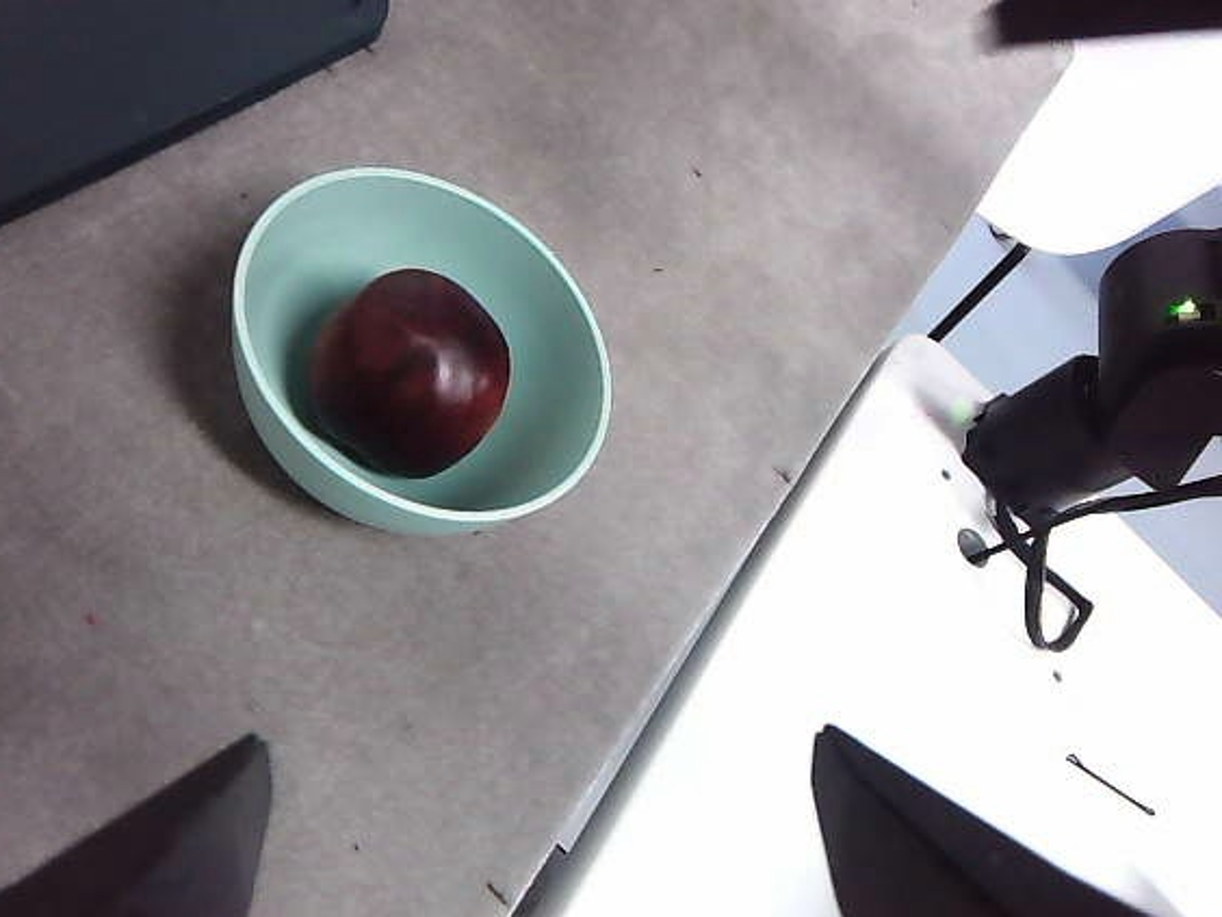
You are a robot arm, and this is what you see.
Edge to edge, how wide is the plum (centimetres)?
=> For the plum, the width is 5.7 centimetres.
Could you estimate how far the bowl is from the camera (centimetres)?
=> In this image, the depth of the bowl is roughly 31.4 centimetres.
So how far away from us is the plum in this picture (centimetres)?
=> The plum lies at roughly 28.7 centimetres from the camera.
